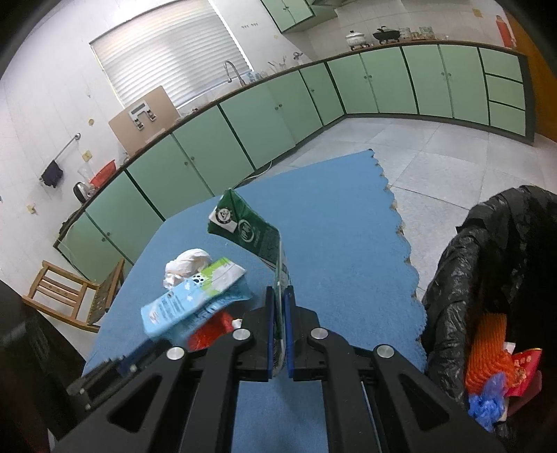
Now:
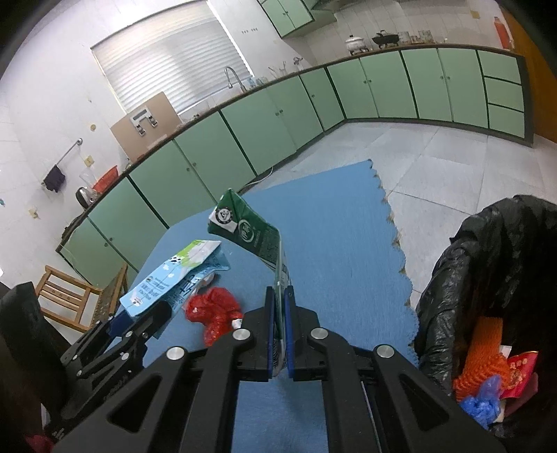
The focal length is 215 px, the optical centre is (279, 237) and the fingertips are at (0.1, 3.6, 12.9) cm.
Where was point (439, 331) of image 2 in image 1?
[450, 324]
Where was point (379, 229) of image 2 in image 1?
[382, 221]
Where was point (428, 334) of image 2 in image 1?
[437, 328]
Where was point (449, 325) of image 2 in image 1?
[461, 318]
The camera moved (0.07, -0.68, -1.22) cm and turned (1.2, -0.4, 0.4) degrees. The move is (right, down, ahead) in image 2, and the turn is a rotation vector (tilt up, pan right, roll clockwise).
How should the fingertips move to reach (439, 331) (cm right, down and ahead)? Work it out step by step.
Match in image 1: (450, 324)
Lens distortion: too large to triangulate
Depth by eye ≈ 11.3 cm
Right of the camera ≈ 11.8 cm
Down from the camera ≈ 7.0 cm
From the fingertips = (right, down, depth) - fingertips = (11.8, 7.0, 11.3) - (0.1, 3.6, 12.9) = (11.7, 3.4, -1.6) cm
Between the fingers? no
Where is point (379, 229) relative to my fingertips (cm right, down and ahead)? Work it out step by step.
Match in image 1: (382, 221)
Lens distortion: small
With the camera's turn undone = (382, 221) rotated by (-1.2, 0.4, -0.4) degrees = (384, 225)
Shift in x = 384 - 379 = 5 px, too small to triangulate
Depth by eye ≈ 23.4 cm
Right of the camera ≈ 11.9 cm
Down from the camera ≈ -0.9 cm
From the fingertips = (right, down, depth) - fingertips = (11.9, -0.9, 23.4) - (0.1, 3.6, 12.9) = (11.8, -4.5, 10.5) cm
Between the fingers? no
